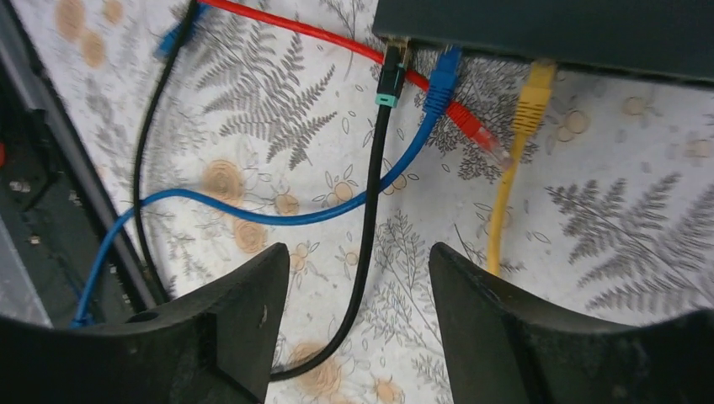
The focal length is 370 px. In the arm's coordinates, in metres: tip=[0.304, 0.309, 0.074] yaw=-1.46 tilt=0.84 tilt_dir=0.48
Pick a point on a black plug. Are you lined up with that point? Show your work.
Black plug: pixel (390, 76)
Where the gripper would land if lowered vertically: (406, 224)
Error right in the image ≈ -0.004 m
Error up in the image ≈ 0.082 m
Image right, in the arm's axes = (cos(yaw), sin(yaw)) = (cos(-1.46), sin(-1.46)) = (0.111, -0.994)
Image up, in the arm's axes = (-sin(yaw), cos(yaw)) = (0.994, 0.111)
Move = error right × image right + error up × image up = -0.004 × (0.111, -0.994) + 0.082 × (0.994, 0.111) = (0.081, 0.013) m
New position = tip + move = (0.304, 0.309) + (0.081, 0.013) = (0.385, 0.322) m
Distance to move = √(0.081² + 0.013²) = 0.082 m
Lined up (within 0.02 m)? 0.082 ≥ 0.02, so no
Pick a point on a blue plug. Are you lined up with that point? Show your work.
Blue plug: pixel (442, 71)
Where the gripper would land if lowered vertically: (406, 224)
Error right in the image ≈ 0.023 m
Error up in the image ≈ 0.082 m
Image right, in the arm's axes = (cos(yaw), sin(yaw)) = (cos(-1.46), sin(-1.46)) = (0.111, -0.994)
Image up, in the arm's axes = (-sin(yaw), cos(yaw)) = (0.994, 0.111)
Move = error right × image right + error up × image up = 0.023 × (0.111, -0.994) + 0.082 × (0.994, 0.111) = (0.084, -0.014) m
New position = tip + move = (0.304, 0.309) + (0.084, -0.014) = (0.388, 0.295) m
Distance to move = √(0.084² + (-0.014)²) = 0.085 m
Lined up (within 0.02 m)? 0.085 ≥ 0.02, so no
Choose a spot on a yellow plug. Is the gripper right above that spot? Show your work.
Yellow plug: pixel (532, 97)
Where the gripper would land if lowered vertically: (406, 224)
Error right in the image ≈ 0.065 m
Error up in the image ≈ 0.066 m
Image right, in the arm's axes = (cos(yaw), sin(yaw)) = (cos(-1.46), sin(-1.46)) = (0.111, -0.994)
Image up, in the arm's axes = (-sin(yaw), cos(yaw)) = (0.994, 0.111)
Move = error right × image right + error up × image up = 0.065 × (0.111, -0.994) + 0.066 × (0.994, 0.111) = (0.073, -0.057) m
New position = tip + move = (0.304, 0.309) + (0.073, -0.057) = (0.377, 0.252) m
Distance to move = √(0.073² + (-0.057)²) = 0.093 m
Lined up (within 0.02 m)? 0.093 ≥ 0.02, so no
